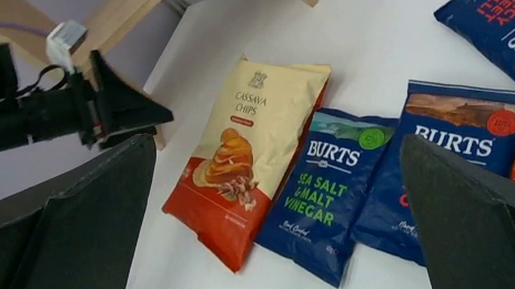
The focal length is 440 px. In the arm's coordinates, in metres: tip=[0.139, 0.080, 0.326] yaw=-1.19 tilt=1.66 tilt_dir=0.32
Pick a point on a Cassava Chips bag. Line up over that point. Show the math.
Cassava Chips bag: at (221, 197)
Spot straight below the gripper: below the picture
Gap right in the picture ~ -0.284 m
Gap up in the picture ~ 0.218 m
Picture right, in the arm's axes = (cos(yaw), sin(yaw)) = (cos(-1.19), sin(-1.19)) = (0.372, -0.928)
Picture up, in the arm's axes = (-sin(yaw), cos(yaw)) = (0.928, 0.372)
Move = gap right * picture right + gap up * picture up = -0.284 * (0.372, -0.928) + 0.218 * (0.928, 0.372) = (0.097, 0.345) m
Target = tip + move = (0.139, 0.080) + (0.097, 0.345) = (0.236, 0.425) m
Distance to move = sqrt(0.097**2 + 0.345**2) = 0.358 m
Already lined up (within 0.02 m)? 0.358 >= 0.02, so no
